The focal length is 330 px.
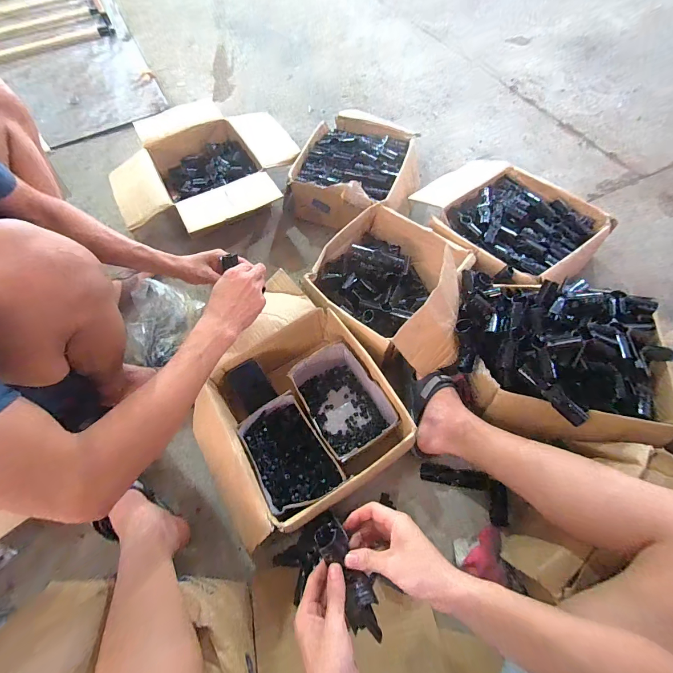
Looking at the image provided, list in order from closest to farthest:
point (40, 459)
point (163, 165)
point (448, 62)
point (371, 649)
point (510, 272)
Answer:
point (40, 459)
point (371, 649)
point (510, 272)
point (163, 165)
point (448, 62)

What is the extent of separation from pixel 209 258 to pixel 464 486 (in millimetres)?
669

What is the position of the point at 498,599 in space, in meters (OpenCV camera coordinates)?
(0.175, 0.284, 0.356)

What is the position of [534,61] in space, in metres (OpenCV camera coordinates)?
(0.879, -1.221, 1.459)

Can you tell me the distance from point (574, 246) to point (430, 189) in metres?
0.417

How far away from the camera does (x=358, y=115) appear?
110.4cm

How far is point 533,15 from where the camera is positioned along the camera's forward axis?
178.7cm

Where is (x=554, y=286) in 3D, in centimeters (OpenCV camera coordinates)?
(40.9, -9.5, 61.8)

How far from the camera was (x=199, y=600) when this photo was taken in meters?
0.502

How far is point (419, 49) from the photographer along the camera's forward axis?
1.554 meters

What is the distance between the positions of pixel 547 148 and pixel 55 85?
2.028 m

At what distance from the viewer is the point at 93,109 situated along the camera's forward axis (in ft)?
4.294

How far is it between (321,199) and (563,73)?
1363 mm

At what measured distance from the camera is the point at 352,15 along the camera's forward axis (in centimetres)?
172.2

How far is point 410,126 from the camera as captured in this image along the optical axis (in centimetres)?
128.1

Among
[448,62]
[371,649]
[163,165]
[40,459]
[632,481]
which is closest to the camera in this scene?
[40,459]

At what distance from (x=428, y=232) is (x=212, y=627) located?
0.860 m

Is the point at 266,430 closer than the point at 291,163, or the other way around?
the point at 266,430

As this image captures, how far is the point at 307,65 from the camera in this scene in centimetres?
141.2

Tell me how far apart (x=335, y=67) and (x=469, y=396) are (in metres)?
1.496

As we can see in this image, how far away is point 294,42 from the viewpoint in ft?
4.971

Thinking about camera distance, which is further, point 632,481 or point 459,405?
point 459,405

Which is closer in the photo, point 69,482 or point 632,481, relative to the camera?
point 69,482
